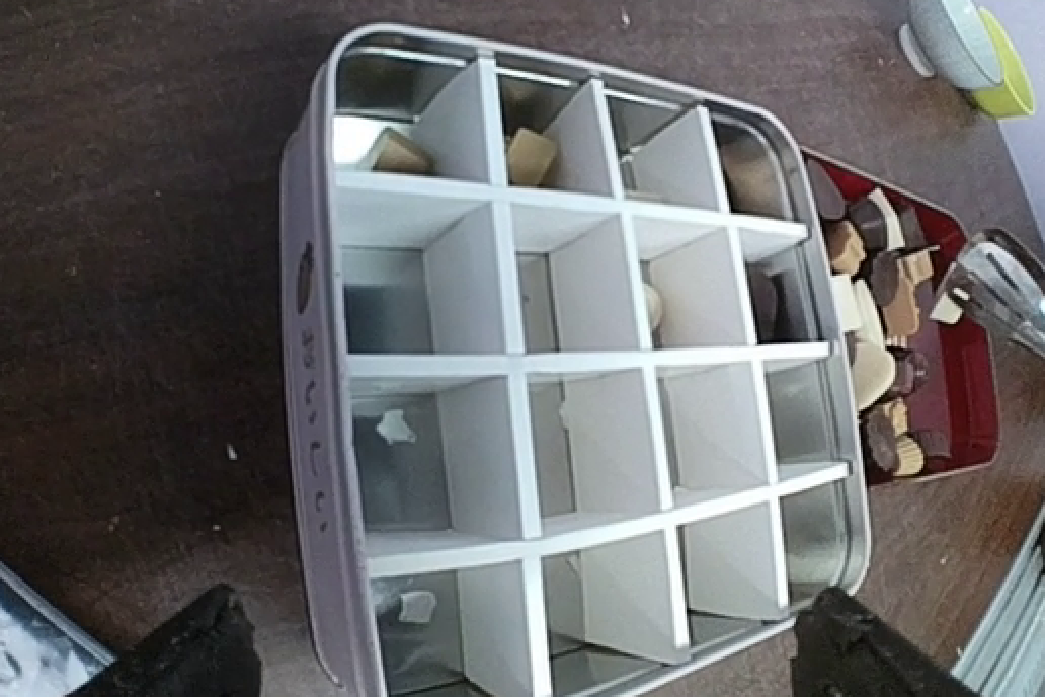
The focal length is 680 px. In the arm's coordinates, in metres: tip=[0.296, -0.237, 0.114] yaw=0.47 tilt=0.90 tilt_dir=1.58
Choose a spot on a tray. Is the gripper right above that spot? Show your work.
Tray: at (958, 404)
Going straight down, the gripper lands at: (348, 576)
Error right in the image ~ 0.374 m
Error up in the image ~ 0.074 m
Image right, in the arm's axes = (cos(yaw), sin(yaw)) = (cos(0.47), sin(0.47)) = (0.892, 0.453)
Image up, in the arm's axes = (-sin(yaw), cos(yaw)) = (-0.453, 0.892)
Move = error right * image right + error up * image up = 0.374 * (0.892, 0.453) + 0.074 * (-0.453, 0.892) = (0.300, 0.235) m
Goal = tip + move = (0.296, -0.237) + (0.300, 0.235) = (0.596, -0.002) m
Length of the move = sqrt(0.300**2 + 0.235**2) = 0.381 m
Lined up (within 0.02 m)? 0.381 >= 0.02, so no
